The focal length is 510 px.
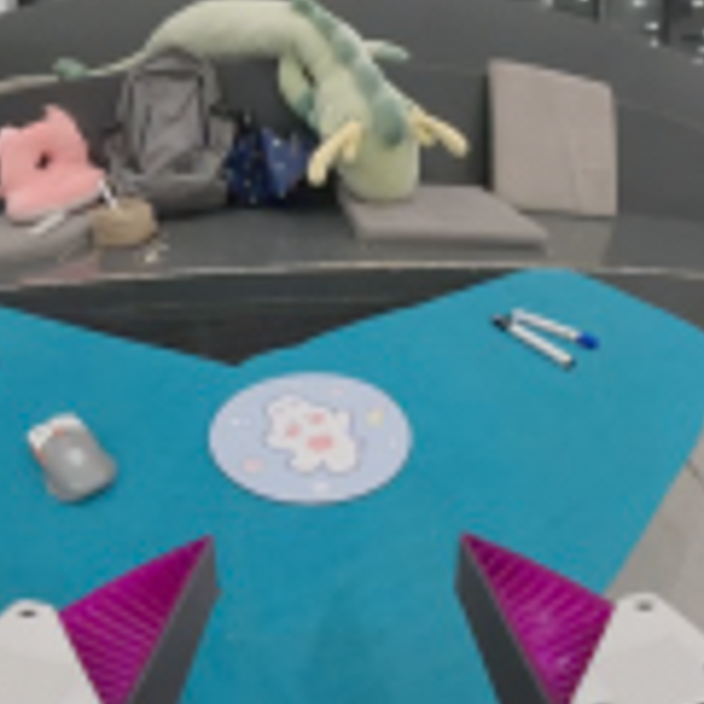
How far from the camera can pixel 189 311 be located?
0.921 m

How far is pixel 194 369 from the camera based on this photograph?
611mm

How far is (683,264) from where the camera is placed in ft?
3.729

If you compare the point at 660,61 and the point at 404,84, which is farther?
the point at 660,61

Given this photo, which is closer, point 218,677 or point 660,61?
point 218,677

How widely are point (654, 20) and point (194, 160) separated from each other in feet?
11.099

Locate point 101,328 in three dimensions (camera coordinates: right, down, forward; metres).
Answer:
(-0.479, -0.045, 0.895)

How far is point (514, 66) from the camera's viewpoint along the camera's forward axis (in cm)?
130.4

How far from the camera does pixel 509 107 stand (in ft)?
4.400

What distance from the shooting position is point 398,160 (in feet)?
3.750

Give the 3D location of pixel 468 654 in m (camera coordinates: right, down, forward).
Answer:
(0.082, 0.208, 0.300)

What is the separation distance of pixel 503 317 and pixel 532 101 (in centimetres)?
97.5

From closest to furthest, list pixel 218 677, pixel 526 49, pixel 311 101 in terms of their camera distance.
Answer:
pixel 218 677
pixel 311 101
pixel 526 49

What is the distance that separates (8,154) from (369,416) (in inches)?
47.11

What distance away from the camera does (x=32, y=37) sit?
4.495 feet

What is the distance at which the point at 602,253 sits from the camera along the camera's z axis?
1130 millimetres

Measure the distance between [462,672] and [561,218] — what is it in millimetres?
1387

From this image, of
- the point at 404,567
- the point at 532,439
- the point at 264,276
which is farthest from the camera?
the point at 264,276

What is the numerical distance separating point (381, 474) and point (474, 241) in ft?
2.531

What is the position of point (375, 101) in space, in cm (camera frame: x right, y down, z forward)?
(5.6, -56.5, 105.5)

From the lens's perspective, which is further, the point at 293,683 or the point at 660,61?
the point at 660,61

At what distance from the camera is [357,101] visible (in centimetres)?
107.5

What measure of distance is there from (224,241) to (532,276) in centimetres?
64.2
